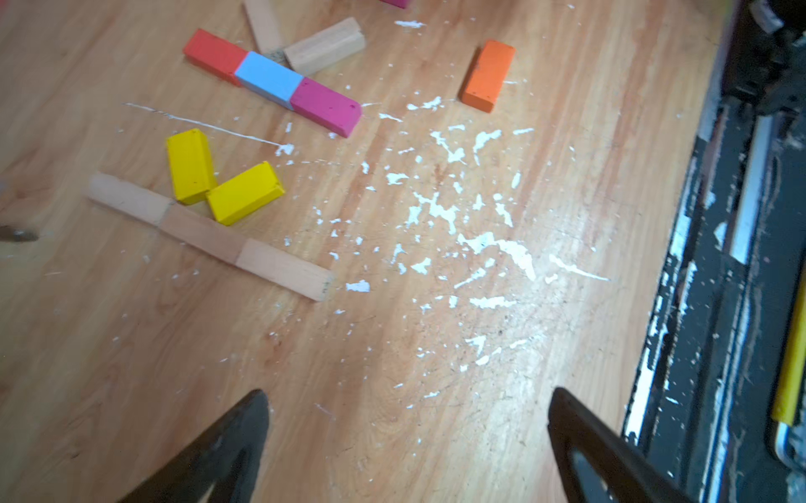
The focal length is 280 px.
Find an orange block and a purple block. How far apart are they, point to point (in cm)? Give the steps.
Orange block: at (488, 72), depth ~ 26.4 cm
Purple block: at (317, 102), depth ~ 25.9 cm
Difference in the image plane ~ 16.0 cm
Depth difference = 26.4 - 25.9 = 0.5 cm
Distance = sqrt(difference in the image plane**2 + depth difference**2) = sqrt(16.0**2 + 0.5**2) = 16.0 cm
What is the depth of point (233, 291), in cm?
24.0
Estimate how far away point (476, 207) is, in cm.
25.2
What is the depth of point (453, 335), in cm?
23.0
